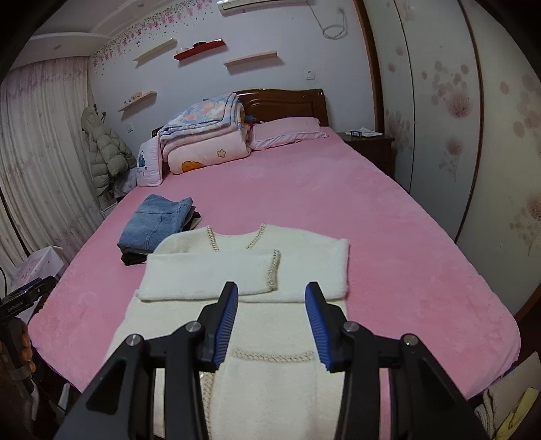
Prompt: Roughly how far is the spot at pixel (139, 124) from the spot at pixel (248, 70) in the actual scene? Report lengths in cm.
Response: approx. 133.4 cm

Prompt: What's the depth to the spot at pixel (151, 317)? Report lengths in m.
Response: approx. 0.422 m

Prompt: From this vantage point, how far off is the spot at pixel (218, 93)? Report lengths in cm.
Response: approx. 165.7 cm

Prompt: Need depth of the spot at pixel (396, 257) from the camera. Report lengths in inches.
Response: approx. 17.6 in

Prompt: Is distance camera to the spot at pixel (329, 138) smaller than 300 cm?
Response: yes

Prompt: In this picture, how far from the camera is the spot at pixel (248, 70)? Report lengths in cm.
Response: approx. 152.2 cm

